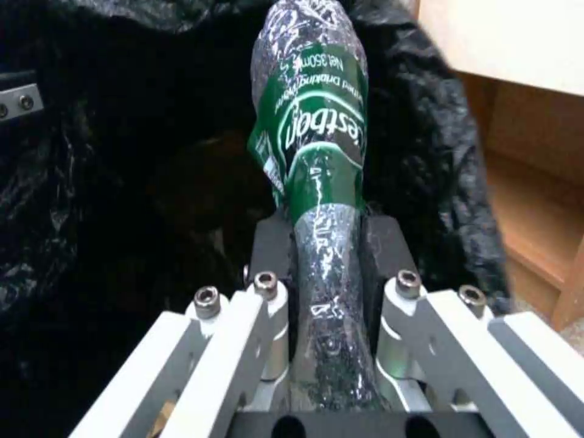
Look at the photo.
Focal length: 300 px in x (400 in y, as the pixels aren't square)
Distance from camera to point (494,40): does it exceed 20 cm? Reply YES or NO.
YES
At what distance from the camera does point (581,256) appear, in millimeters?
It's about 441 mm away.
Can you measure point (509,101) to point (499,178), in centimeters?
Estimated: 17.0 cm.
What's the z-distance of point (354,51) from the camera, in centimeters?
It's about 13.7 cm away.
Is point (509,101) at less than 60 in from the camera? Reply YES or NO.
YES
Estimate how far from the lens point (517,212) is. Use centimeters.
60.8 cm from the camera.
